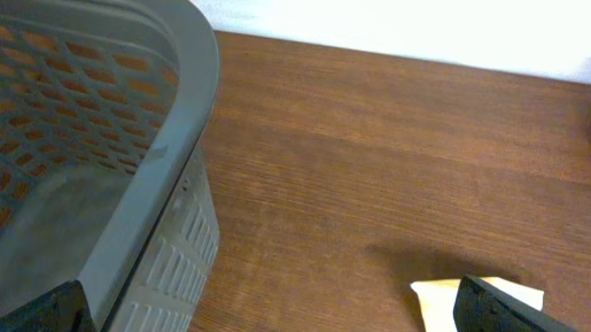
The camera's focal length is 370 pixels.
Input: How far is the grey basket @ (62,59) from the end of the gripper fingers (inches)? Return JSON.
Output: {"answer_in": 10.0}
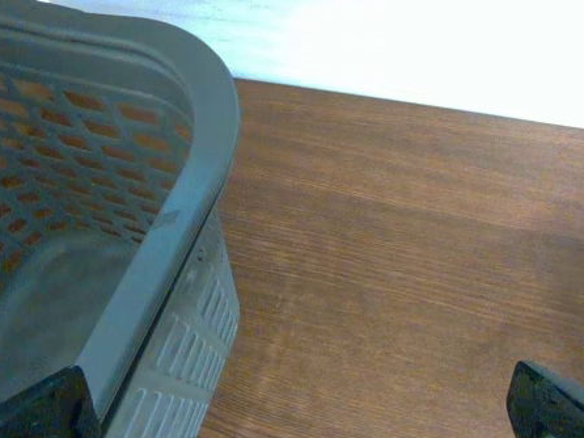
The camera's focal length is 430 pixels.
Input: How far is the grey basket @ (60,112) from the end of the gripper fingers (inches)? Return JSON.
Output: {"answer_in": 10.1}
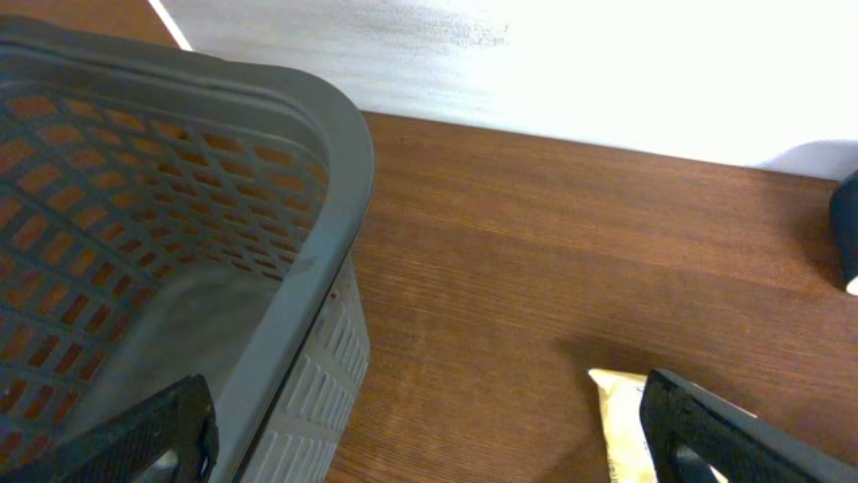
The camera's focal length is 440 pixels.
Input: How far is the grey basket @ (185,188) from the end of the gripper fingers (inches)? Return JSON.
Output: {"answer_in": 11.9}
